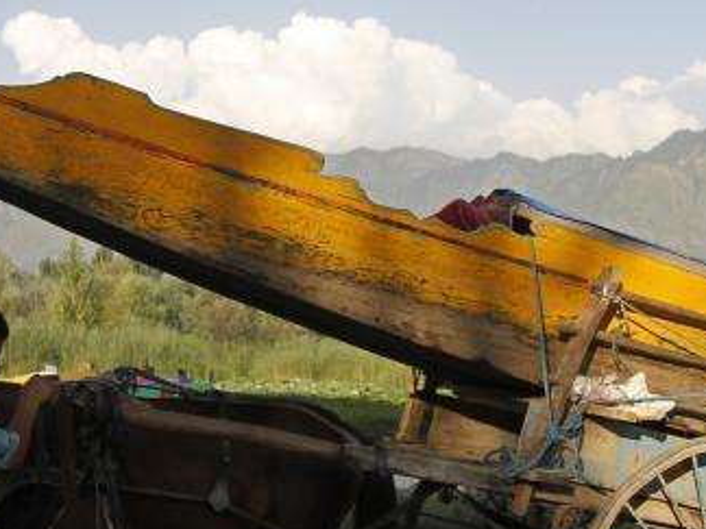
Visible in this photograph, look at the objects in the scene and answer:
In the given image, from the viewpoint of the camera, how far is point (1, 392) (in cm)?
553

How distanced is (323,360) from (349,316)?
41.0 m

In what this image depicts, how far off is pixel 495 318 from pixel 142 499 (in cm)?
182

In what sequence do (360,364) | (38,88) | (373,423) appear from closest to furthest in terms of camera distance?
(38,88) → (373,423) → (360,364)

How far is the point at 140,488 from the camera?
579cm

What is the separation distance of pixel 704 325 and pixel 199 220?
2200mm

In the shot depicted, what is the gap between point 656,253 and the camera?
561cm

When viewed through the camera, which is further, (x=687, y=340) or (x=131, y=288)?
(x=131, y=288)

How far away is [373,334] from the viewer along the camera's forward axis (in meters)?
5.57

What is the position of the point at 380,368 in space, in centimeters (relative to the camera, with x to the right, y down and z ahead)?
(98, 367, 4473)

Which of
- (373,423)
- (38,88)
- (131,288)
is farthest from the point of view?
(131,288)

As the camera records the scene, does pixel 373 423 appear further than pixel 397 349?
Yes

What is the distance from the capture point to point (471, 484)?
17.9 ft

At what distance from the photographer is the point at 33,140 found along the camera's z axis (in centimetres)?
515

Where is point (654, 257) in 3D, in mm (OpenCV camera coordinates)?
(1330, -27, 5583)

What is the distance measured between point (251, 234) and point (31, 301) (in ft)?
235

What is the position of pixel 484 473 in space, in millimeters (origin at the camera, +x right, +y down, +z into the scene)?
(566, 897, 5439)

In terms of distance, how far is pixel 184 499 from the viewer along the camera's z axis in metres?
5.86

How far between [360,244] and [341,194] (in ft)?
0.73

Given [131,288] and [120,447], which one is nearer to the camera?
[120,447]

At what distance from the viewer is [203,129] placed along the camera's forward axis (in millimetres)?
5240

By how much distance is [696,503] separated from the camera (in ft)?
17.7

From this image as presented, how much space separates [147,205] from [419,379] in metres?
2.37
